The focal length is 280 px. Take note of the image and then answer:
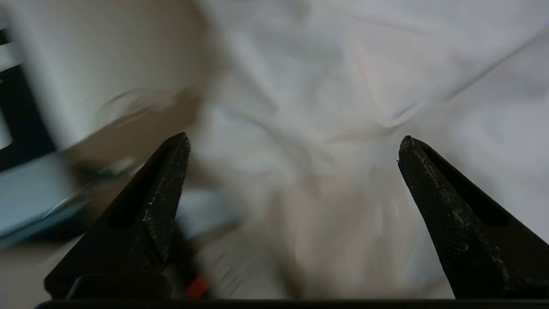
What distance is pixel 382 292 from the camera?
168mm

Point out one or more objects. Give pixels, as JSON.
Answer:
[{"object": "duvet", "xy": [343, 86]}]
